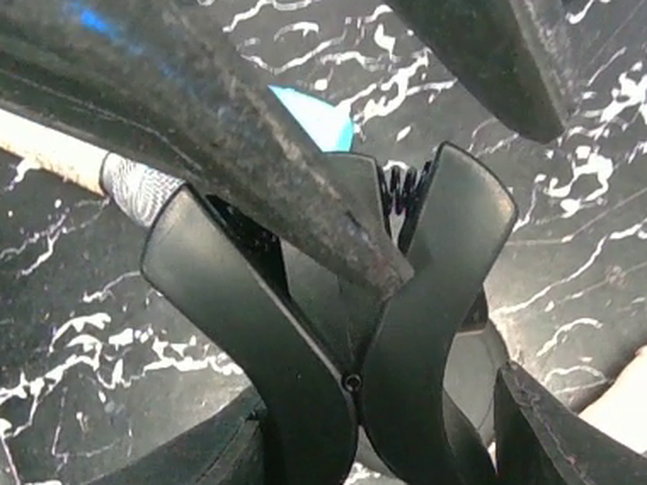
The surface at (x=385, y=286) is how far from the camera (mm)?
85 mm

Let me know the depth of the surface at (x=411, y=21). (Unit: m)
0.098 m

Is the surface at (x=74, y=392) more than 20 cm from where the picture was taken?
Yep

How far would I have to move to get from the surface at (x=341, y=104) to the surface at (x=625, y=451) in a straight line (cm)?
34.8 cm

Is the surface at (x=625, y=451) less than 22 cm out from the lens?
Yep

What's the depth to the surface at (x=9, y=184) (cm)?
43.8 cm

